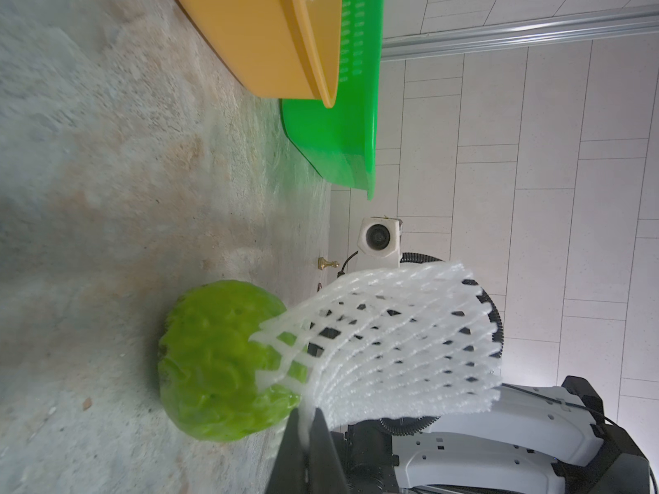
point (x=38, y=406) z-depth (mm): 74
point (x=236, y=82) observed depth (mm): 192
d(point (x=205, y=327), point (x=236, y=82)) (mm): 162
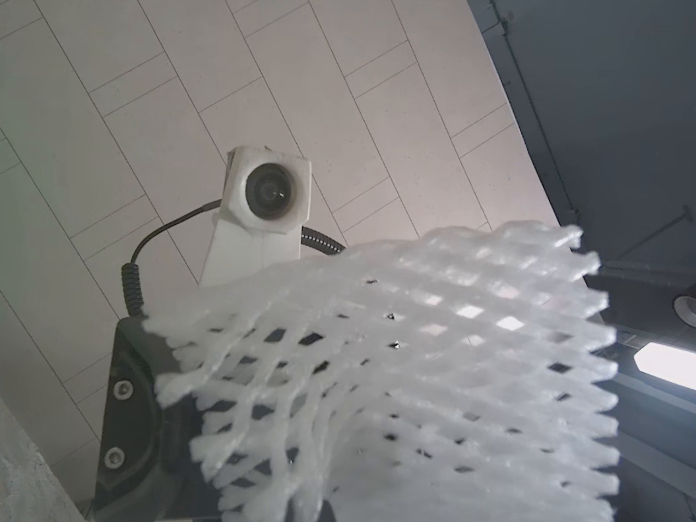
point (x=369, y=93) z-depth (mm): 708
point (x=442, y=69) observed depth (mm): 735
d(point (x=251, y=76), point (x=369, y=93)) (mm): 186
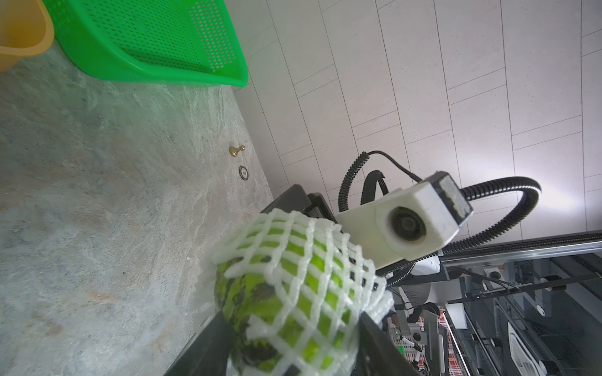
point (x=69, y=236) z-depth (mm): 232
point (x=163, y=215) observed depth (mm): 338
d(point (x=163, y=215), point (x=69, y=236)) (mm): 114
